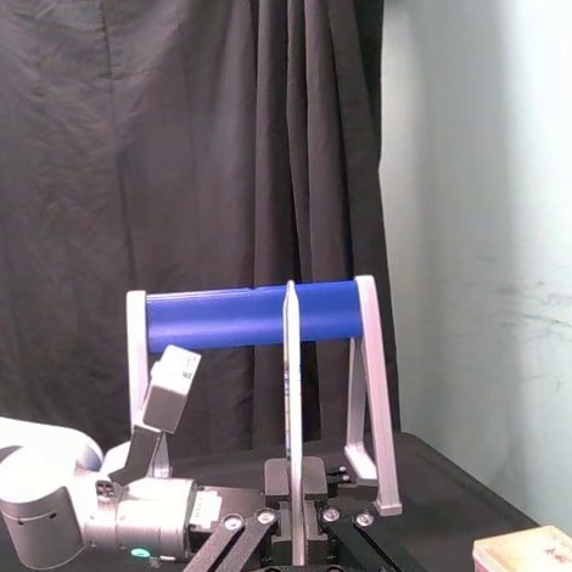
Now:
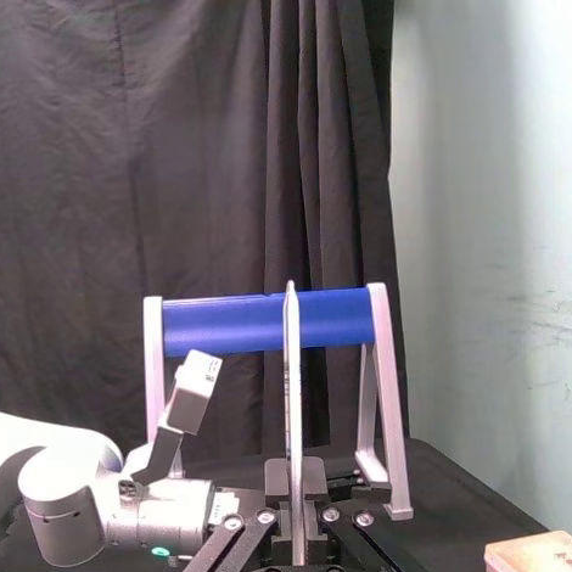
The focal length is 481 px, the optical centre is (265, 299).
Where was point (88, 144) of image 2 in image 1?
[74, 136]
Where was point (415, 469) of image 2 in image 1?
[405, 464]
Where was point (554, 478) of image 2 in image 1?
[544, 472]
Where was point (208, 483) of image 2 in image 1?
[190, 482]
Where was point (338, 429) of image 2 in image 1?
[329, 423]
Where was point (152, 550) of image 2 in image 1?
[132, 552]
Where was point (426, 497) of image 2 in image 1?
[416, 492]
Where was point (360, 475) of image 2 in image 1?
[347, 471]
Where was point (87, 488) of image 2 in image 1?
[63, 489]
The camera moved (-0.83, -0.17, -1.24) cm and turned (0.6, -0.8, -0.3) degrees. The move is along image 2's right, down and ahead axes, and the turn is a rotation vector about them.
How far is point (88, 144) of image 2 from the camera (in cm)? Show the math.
Same point in image 1: (74, 136)
Lens distortion: small
Without the rotation = (74, 136) rotated by (-0.6, 0.8, 0.3) degrees = (83, 141)
Shift in x = 83 - 88 = -5 px, too small to triangulate
Depth by eye ~ 127.4 cm
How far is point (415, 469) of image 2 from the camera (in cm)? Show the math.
Same point in image 1: (405, 464)
Lens distortion: small
Without the rotation = (405, 464) rotated by (-0.6, 0.8, 0.3) degrees = (412, 471)
Shift in x = 412 - 415 = -3 px, too small to triangulate
Depth by eye ~ 69.4 cm
